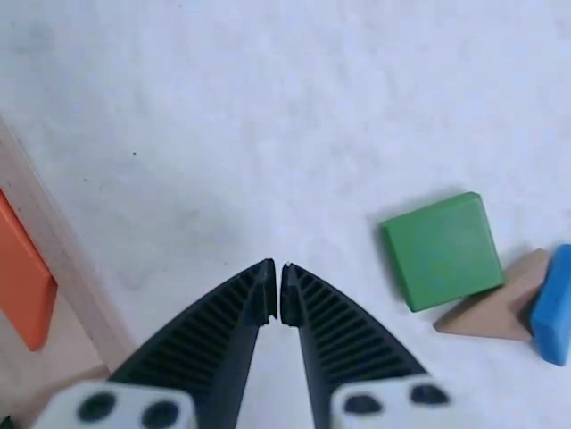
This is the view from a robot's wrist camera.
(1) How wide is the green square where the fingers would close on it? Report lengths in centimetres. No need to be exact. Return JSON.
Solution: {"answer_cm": 4}
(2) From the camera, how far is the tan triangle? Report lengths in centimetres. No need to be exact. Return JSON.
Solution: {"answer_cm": 16}
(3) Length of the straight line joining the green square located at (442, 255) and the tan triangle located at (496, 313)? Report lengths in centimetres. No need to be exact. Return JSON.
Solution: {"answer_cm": 3}
